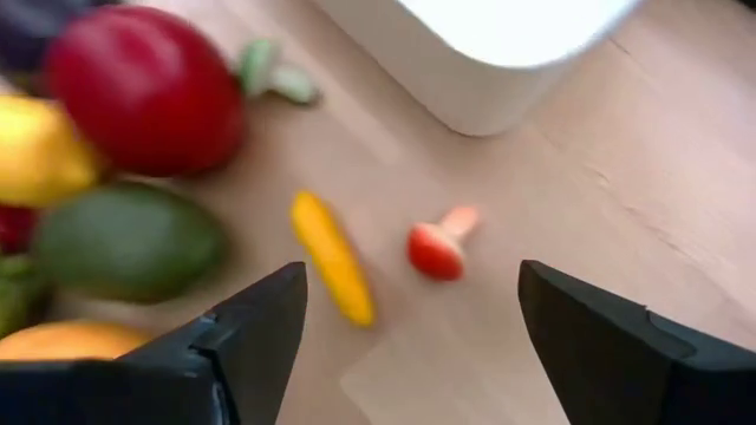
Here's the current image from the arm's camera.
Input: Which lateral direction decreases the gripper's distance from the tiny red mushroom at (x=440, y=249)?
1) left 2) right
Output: 2
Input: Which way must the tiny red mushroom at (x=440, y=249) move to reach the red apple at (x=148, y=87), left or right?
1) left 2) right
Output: 1
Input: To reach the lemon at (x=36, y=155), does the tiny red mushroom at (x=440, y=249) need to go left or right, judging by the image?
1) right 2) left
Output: 2
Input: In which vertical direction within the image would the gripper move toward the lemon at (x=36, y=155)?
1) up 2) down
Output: 1
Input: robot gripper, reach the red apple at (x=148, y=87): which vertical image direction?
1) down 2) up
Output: 2
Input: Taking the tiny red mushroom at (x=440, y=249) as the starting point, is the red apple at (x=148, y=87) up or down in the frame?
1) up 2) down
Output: 1
